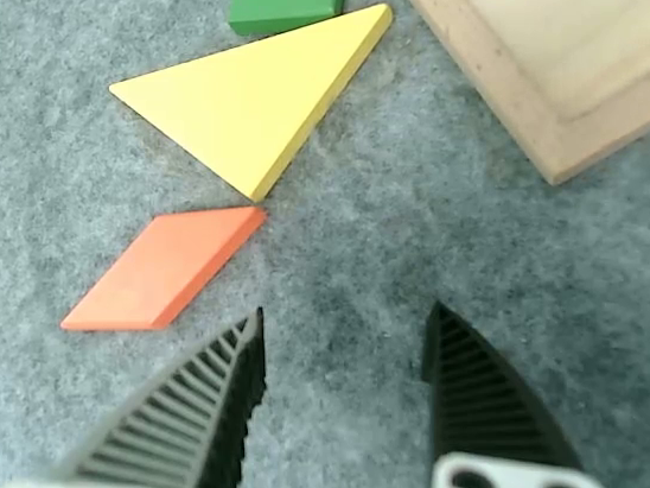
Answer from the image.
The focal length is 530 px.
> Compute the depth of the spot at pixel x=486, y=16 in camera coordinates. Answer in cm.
about 15.1 centimeters
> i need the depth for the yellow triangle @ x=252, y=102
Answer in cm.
about 16.1 centimeters
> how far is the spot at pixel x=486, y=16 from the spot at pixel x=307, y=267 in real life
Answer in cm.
about 8.7 centimeters
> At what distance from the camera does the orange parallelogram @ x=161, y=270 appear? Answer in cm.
about 16.3 centimeters
